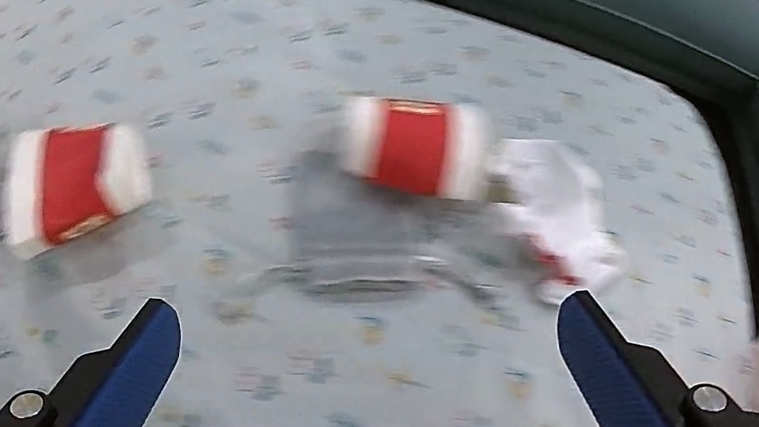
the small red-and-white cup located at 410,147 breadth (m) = 0.059
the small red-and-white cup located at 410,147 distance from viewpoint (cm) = 29.9
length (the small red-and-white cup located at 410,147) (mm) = 93
